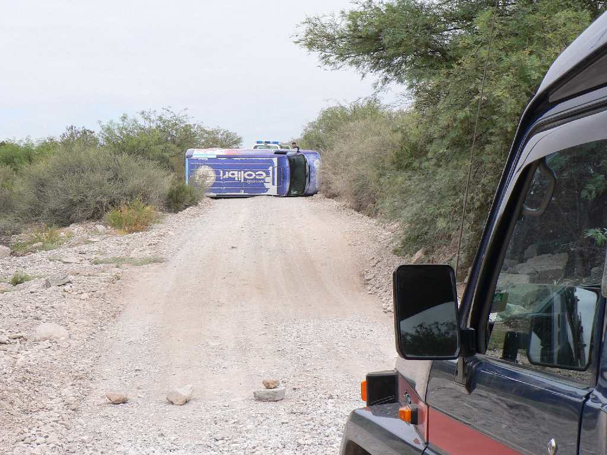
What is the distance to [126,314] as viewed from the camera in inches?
416

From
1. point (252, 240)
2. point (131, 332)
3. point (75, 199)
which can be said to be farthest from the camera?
point (75, 199)

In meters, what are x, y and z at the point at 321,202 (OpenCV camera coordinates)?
(0.78, -1.08, 28.22)

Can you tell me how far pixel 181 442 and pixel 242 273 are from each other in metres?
8.36

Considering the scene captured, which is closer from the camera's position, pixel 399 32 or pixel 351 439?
pixel 351 439

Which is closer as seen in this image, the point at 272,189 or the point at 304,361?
the point at 304,361

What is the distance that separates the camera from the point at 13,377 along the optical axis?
6.91 metres

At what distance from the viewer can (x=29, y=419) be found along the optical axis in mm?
5957

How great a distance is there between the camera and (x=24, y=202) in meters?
23.0

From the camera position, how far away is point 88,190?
21.7 metres

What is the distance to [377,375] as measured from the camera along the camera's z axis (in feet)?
9.05

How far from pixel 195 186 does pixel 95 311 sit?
17.7 meters

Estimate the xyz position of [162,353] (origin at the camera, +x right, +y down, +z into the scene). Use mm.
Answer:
(-1825, 1633, 8516)

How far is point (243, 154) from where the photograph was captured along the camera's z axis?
1224 inches

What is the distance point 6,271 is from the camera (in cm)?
1479

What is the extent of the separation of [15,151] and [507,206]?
38.9 metres

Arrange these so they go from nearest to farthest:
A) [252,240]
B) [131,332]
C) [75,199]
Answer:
[131,332] → [252,240] → [75,199]

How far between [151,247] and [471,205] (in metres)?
8.93

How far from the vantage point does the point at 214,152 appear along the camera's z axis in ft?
101

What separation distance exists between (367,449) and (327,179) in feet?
94.1

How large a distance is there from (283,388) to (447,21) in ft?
25.0

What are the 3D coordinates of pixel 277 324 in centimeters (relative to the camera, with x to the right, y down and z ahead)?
(-39, 148, 998)

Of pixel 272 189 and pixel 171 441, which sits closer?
pixel 171 441
